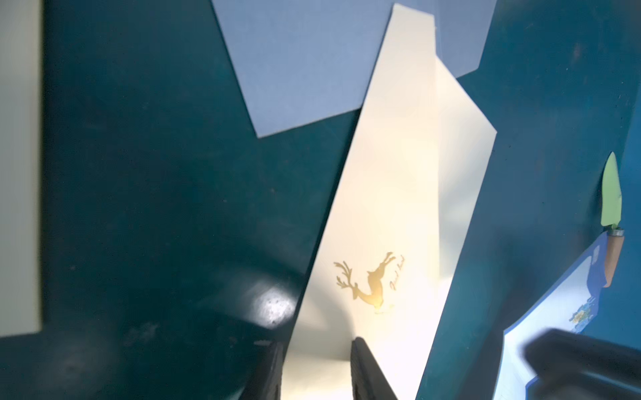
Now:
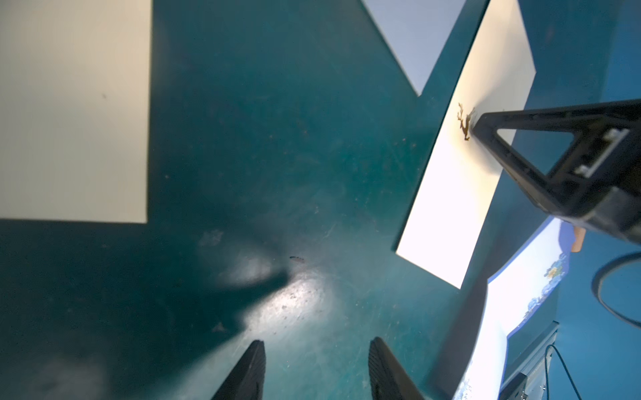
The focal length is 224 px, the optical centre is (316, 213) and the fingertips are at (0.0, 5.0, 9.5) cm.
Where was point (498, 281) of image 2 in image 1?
[516, 331]
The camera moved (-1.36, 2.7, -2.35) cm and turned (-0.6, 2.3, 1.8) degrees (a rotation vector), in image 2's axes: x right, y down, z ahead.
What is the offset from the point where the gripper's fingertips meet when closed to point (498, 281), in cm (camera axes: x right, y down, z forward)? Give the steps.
In image 1: (516, 331)
Lens distortion: small
Corrected for the turn = (516, 331) rotated by (0.6, -2.3, -1.8) degrees = (503, 318)
Shift in y = 318 - 281 = 37 px
Pixels from centre = 318 - 213 = 105 px
Depth = (focal length * move down - pixels from centre * move ahead) / shift = (224 * 2.7 - 105 * (-2.35)) / 37 = (604.8 - (-246.75)) / 37 = 851.55 / 37 = 23.0 cm
Right of the camera ~ 18.8 cm
Down from the camera ~ 6.4 cm
From the fingertips = (right, down, depth) - fingertips = (18.8, 6.4, 23.0) - (0.0, 5.0, 9.5) = (18.8, 1.4, 13.5) cm
Between the fingers? no
